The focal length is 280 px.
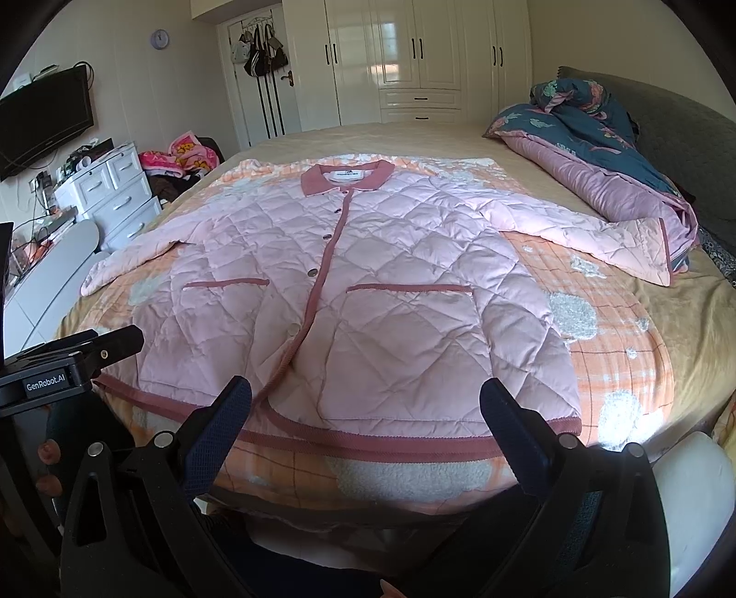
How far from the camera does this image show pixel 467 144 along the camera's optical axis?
104.0 centimetres

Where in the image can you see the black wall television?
(44,122)

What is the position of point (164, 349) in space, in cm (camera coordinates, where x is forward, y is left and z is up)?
(26.9, 23.9, -5.6)

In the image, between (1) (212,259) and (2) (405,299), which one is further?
(1) (212,259)

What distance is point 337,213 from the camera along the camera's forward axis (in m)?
0.510

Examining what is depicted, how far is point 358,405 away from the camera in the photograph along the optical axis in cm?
21.7

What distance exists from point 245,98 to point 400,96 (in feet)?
6.255

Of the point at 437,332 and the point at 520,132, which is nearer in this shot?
the point at 437,332

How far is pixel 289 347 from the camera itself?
270mm

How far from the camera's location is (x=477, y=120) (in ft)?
7.373

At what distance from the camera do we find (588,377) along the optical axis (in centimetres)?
22.4

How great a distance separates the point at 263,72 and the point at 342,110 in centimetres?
119.3

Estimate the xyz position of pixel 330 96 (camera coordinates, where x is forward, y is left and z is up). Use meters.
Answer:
(2.179, 0.345, 1.978)

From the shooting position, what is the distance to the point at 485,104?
210.6 centimetres

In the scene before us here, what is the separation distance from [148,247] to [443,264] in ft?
1.972

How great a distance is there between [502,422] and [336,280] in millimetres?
286

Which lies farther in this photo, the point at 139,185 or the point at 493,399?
the point at 139,185

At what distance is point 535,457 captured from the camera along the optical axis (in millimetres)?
61
